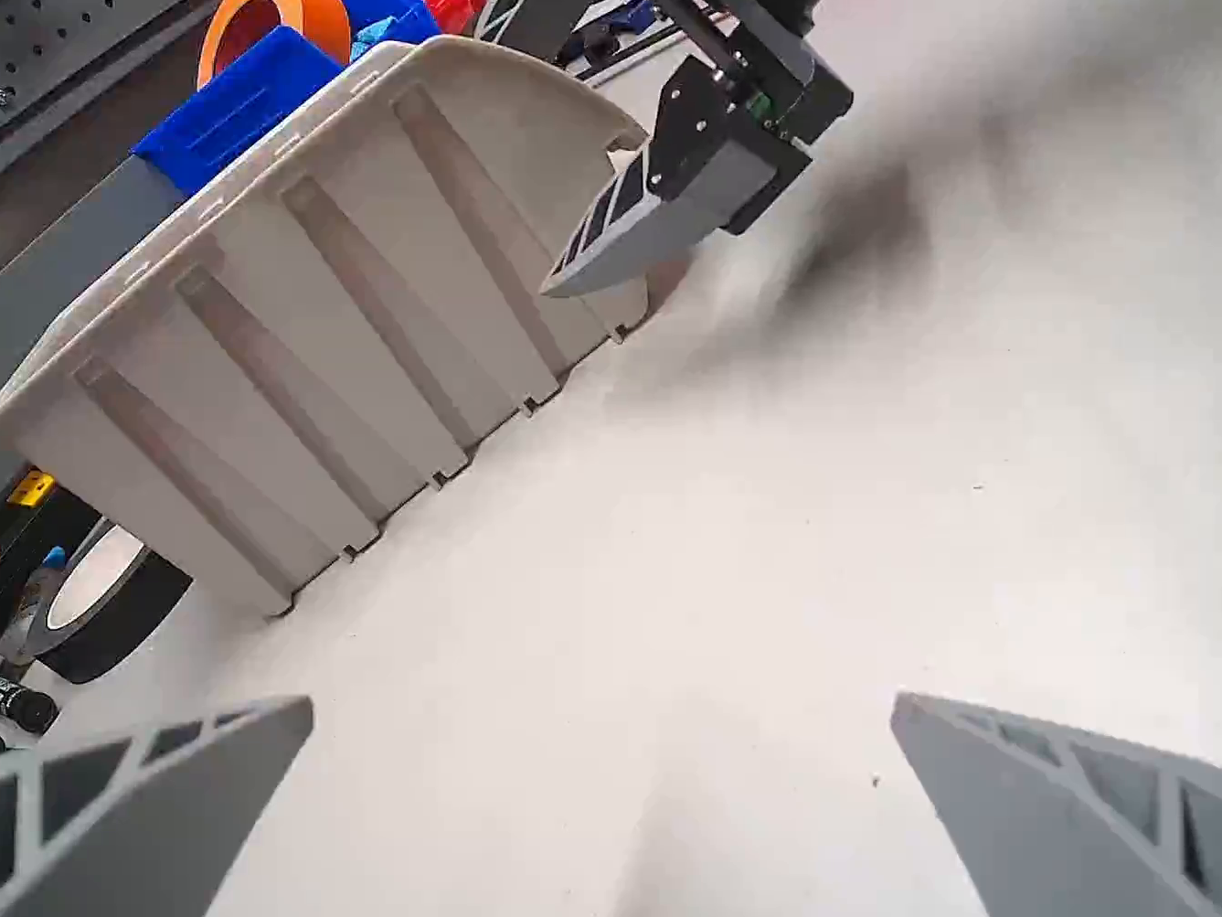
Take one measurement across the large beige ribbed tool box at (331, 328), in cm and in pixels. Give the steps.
Real size ≈ 22.4 cm
Endpoints: (108, 516), (605, 100)
Size in pixels = √((605 − 108)² + (516 − 100)²) = 648 px
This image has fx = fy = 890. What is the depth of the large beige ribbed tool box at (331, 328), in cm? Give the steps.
Depth = focal length × real size / size in pixels = 890 × 22.4 / 648 = 30.8 cm
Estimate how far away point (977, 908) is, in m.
0.134
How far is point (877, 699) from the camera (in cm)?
17.1
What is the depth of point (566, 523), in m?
0.273
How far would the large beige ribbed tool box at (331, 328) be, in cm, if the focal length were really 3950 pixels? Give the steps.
Depth = focal length × real size / size in pixels = 3950 × 22.4 / 648 = 136.5 cm
